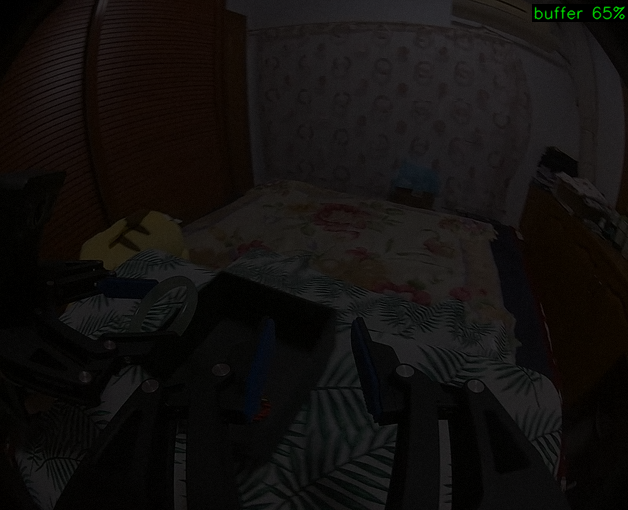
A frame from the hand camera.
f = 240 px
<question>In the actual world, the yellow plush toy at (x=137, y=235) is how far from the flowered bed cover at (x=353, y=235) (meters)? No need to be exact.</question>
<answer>0.78</answer>
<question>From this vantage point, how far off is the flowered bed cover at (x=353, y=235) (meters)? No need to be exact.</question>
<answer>0.96</answer>
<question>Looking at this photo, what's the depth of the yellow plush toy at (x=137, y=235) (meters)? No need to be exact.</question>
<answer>0.57</answer>
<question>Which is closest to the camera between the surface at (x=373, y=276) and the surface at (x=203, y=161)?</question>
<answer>surface at (x=373, y=276)</answer>
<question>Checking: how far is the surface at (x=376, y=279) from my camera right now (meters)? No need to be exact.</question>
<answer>0.72</answer>
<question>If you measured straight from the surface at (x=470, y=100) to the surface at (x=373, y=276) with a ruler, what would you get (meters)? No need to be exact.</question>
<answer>1.63</answer>
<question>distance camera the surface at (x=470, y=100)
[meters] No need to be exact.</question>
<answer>1.17</answer>
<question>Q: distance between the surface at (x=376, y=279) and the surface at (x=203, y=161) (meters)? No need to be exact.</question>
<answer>0.98</answer>
